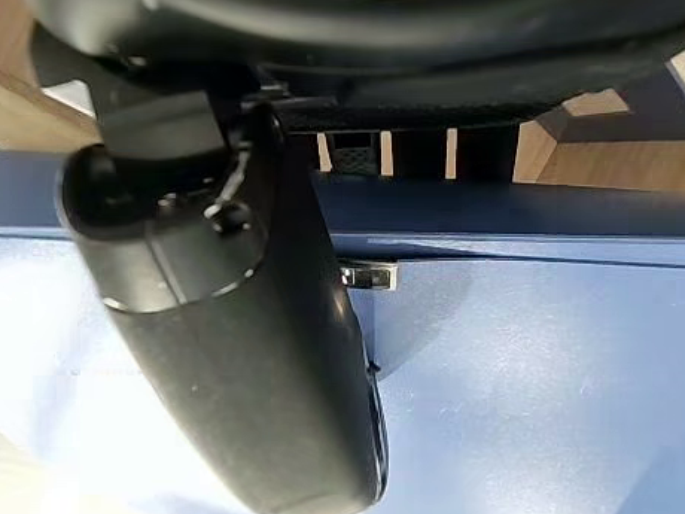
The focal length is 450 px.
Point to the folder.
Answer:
[590,411]

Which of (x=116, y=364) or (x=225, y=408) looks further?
(x=116, y=364)

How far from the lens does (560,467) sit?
12.6 cm

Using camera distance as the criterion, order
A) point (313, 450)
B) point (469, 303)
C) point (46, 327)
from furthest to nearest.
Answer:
point (46, 327)
point (469, 303)
point (313, 450)

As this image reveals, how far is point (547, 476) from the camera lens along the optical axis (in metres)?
0.129

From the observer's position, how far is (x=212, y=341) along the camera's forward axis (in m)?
0.065

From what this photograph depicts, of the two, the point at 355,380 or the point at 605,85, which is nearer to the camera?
the point at 605,85

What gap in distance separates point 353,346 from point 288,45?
0.049 m

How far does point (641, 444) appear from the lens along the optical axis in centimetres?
11.5

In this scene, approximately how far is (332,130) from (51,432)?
14.3 cm

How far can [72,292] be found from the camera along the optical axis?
0.120 m

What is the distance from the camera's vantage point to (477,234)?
9.2 centimetres

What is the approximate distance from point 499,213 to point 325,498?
2.59 inches

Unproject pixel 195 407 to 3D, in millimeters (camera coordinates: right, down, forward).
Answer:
(-23, 23, 72)

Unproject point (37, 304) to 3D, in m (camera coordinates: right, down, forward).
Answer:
(-0.081, 0.013, 0.126)

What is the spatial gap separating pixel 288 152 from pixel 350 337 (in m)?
0.034

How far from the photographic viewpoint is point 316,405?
0.242ft

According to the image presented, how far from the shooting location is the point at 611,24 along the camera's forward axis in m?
0.044
